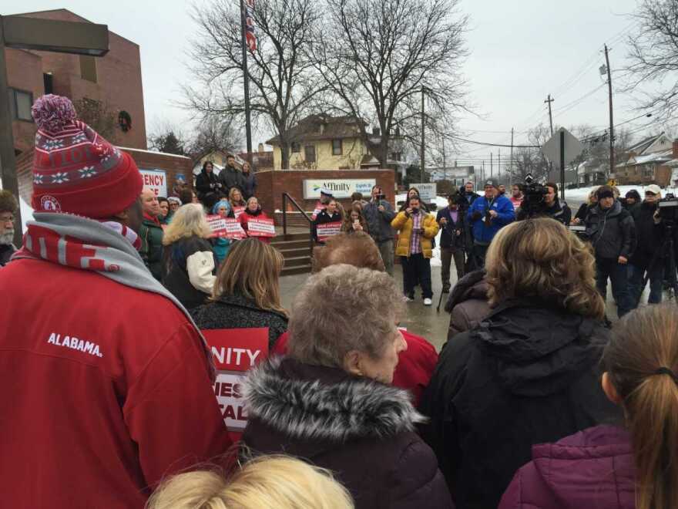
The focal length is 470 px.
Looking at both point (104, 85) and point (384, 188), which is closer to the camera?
point (384, 188)

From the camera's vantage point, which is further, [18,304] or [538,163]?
[538,163]

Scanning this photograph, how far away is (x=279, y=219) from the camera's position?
18344 mm

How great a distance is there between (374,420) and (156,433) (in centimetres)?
57

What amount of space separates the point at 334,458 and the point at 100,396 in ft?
2.06

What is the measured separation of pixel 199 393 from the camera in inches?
51.5

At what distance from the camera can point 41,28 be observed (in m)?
4.07

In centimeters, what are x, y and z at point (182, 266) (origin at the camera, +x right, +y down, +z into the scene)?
(-138, 10, 415)

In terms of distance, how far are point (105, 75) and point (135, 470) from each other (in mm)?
37563

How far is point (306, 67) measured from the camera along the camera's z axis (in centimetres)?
3053

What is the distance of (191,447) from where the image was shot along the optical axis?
1325mm

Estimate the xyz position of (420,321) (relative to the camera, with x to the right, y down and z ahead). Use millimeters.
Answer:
(1226, 1017, 7133)

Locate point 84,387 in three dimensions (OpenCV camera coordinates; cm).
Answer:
(-66, 34, 122)

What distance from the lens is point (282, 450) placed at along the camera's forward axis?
1229 millimetres

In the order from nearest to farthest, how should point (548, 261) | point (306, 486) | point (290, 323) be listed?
1. point (306, 486)
2. point (290, 323)
3. point (548, 261)

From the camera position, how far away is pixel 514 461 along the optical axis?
1710 millimetres

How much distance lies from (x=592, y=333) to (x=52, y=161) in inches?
71.6

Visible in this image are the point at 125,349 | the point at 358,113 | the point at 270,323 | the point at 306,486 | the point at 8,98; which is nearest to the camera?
the point at 306,486

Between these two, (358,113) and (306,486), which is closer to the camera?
(306,486)

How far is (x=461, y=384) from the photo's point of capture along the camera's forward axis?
68.9 inches

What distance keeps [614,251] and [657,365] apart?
21.3 feet

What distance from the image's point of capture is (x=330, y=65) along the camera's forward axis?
98.5 ft

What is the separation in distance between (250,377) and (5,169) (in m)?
4.45
